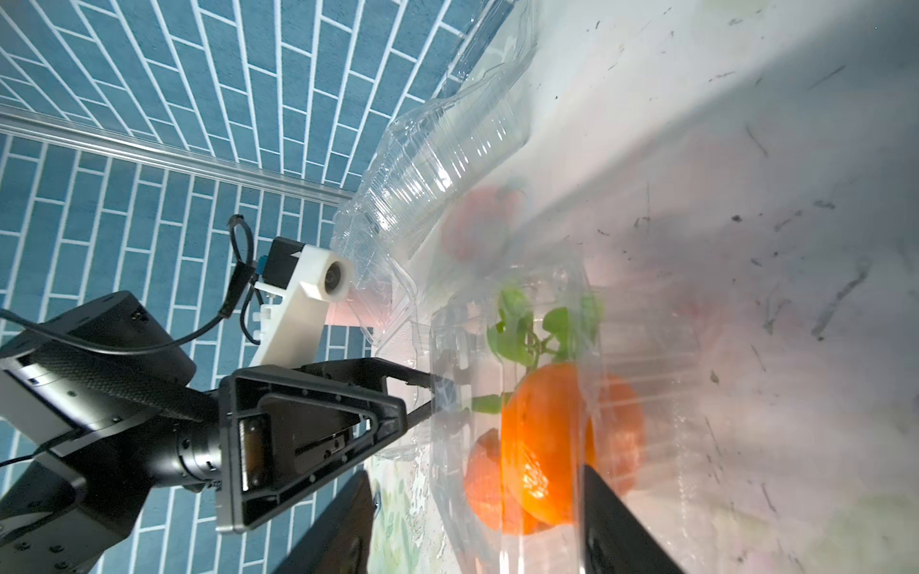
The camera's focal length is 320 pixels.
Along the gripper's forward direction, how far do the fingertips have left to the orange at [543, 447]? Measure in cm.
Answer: 2.5cm in the pointing direction.
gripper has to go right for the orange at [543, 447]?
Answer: yes
